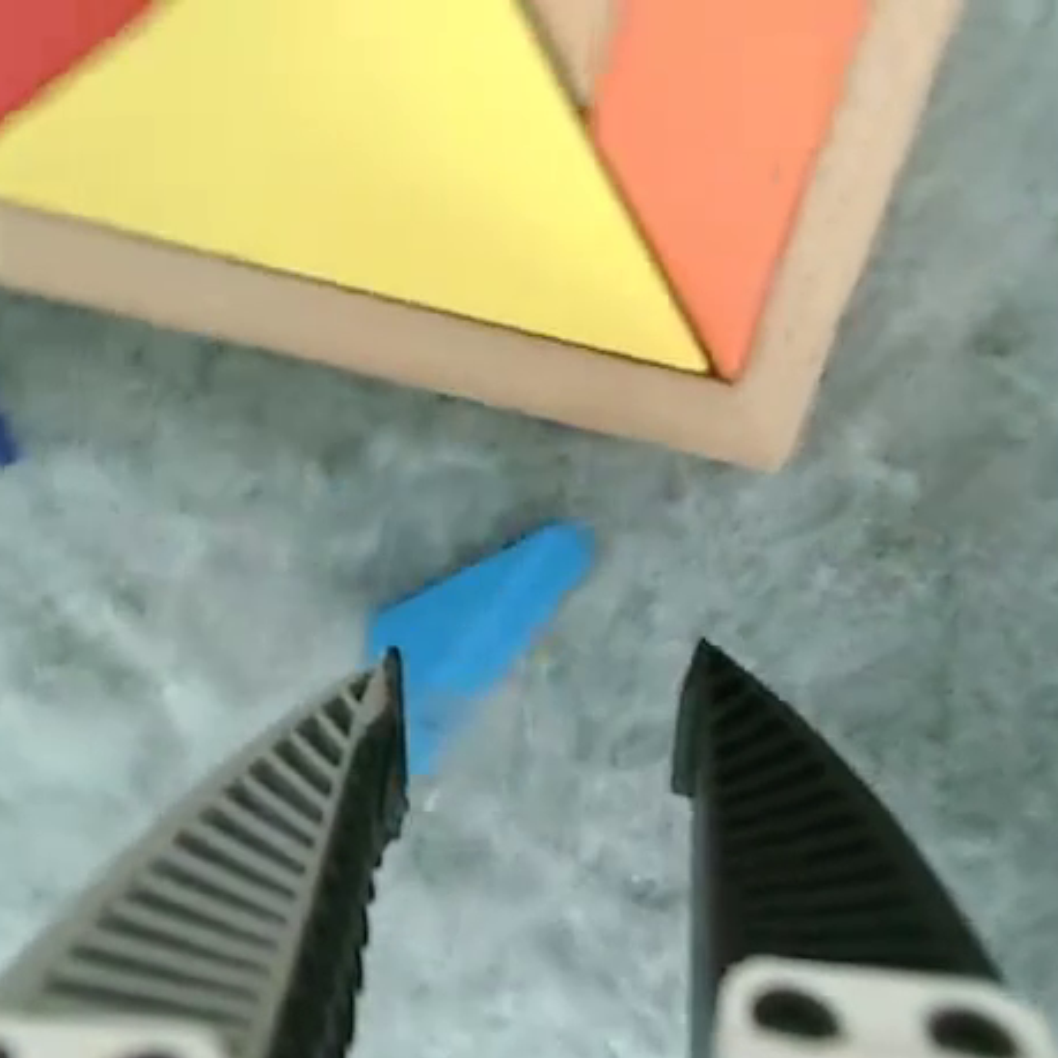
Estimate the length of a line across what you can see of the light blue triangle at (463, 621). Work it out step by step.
Physical size ≈ 1.7 cm
Edge pixels: (420, 588), (513, 660)
Size in pixels = √((513 - 420)² + (660 - 588)²) = 118 px
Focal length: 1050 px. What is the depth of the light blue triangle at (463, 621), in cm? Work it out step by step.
Distance = focal length × physical size / size in pixels = 1050 × 1.7 / 118 = 15.1 cm
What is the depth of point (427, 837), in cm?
17.0
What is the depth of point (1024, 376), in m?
0.133
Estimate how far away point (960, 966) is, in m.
0.079
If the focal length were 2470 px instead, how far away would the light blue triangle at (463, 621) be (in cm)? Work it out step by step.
Distance = focal length × physical size / size in pixels = 2470 × 1.7 / 118 = 35.6 cm
